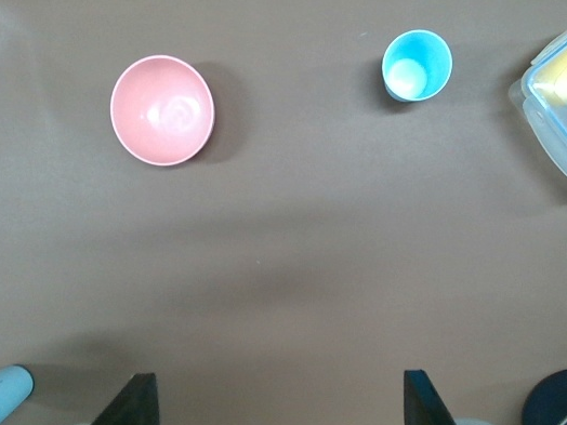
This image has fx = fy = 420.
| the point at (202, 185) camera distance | 59.8cm |
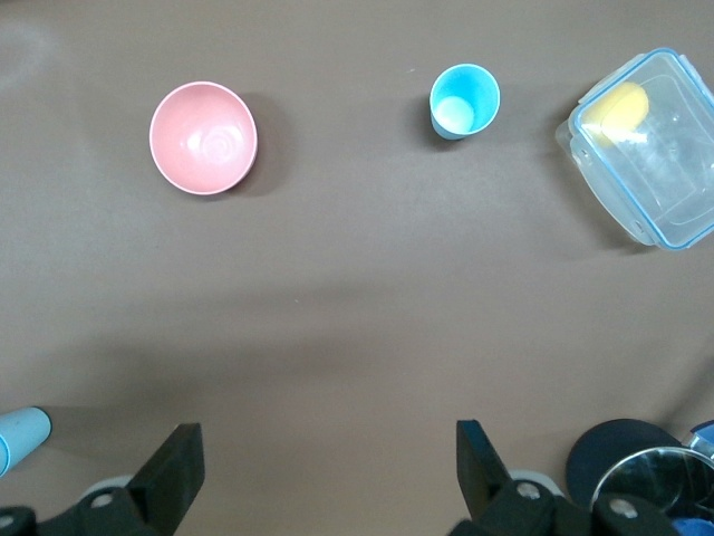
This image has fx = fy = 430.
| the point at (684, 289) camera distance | 55.6cm |
